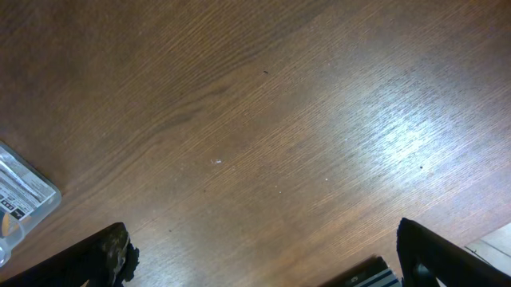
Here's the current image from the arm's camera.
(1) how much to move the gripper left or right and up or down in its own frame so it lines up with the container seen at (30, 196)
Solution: 243 mm to the left / 98 mm down
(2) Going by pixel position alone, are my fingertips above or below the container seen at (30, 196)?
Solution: below
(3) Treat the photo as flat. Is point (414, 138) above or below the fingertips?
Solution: above
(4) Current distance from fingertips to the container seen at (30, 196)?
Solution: 305 mm
